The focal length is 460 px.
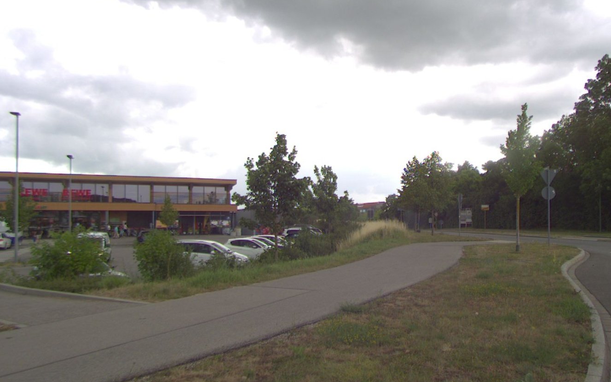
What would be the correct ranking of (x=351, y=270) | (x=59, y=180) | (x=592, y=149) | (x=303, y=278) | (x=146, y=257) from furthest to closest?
(x=59, y=180)
(x=592, y=149)
(x=146, y=257)
(x=351, y=270)
(x=303, y=278)

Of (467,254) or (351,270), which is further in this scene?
(467,254)

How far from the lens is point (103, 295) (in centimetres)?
865

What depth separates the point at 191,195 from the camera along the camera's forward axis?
71.5m

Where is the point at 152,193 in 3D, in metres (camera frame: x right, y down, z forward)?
(-22.27, 0.37, 69.77)

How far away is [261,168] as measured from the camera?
19.5 meters

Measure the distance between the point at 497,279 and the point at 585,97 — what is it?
42809 mm

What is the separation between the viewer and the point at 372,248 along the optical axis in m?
17.9

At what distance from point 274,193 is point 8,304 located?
12.7 metres

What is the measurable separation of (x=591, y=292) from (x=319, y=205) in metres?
27.7

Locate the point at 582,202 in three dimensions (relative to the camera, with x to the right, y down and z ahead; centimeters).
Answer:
(2822, 110, 4417)

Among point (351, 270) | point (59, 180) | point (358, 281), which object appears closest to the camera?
point (358, 281)

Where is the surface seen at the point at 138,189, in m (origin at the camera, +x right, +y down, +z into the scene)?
(-27.66, -0.10, 79.57)

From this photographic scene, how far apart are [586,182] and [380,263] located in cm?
3595

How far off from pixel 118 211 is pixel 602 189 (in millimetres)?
57592

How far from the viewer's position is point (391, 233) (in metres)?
26.8

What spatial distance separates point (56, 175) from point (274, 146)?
2092 inches

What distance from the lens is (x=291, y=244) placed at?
22489 millimetres

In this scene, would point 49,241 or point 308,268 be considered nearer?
point 308,268

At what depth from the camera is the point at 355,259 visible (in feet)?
47.8

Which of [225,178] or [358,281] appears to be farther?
[225,178]

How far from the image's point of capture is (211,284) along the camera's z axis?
365 inches

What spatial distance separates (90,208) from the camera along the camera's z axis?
194ft
